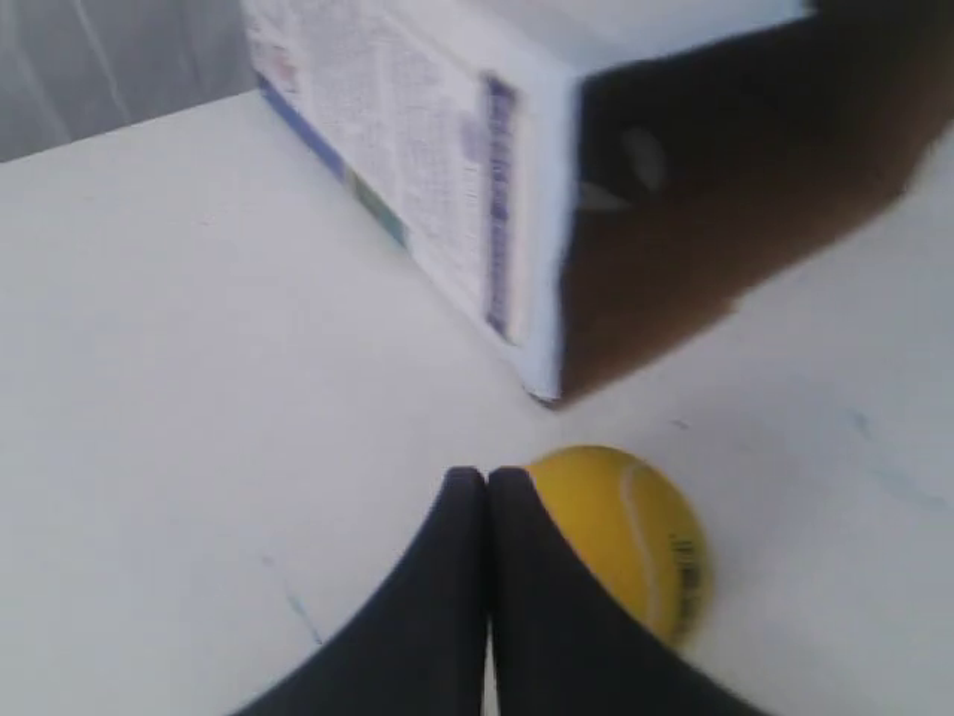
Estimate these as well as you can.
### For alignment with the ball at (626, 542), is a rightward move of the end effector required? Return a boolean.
True

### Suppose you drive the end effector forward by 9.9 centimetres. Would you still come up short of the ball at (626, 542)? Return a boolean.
False

